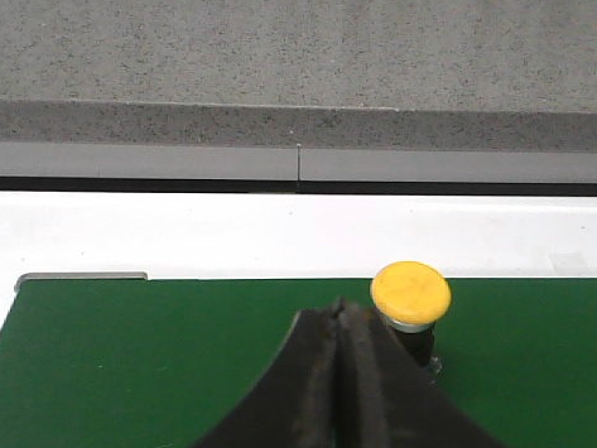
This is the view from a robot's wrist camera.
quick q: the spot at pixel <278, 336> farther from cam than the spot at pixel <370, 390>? Yes
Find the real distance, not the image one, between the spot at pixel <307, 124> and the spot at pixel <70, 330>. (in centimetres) 24.4 centimetres
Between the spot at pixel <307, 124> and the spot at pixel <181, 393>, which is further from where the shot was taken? The spot at pixel <307, 124>
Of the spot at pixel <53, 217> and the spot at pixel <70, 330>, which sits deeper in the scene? The spot at pixel <53, 217>
